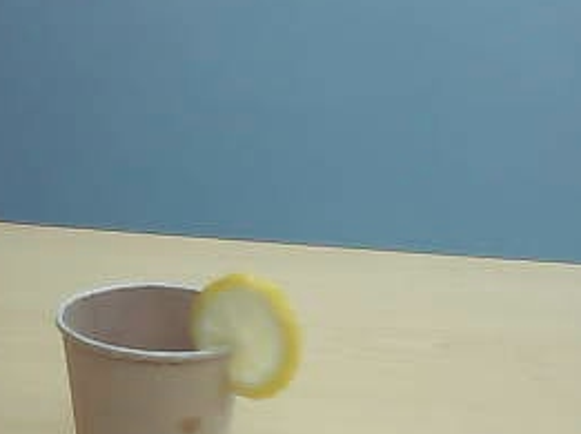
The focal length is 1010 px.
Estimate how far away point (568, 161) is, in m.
0.79
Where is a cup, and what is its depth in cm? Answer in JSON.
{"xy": [152, 397], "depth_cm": 37.0}
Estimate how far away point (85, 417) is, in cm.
38.5
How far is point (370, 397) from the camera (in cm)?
56.0
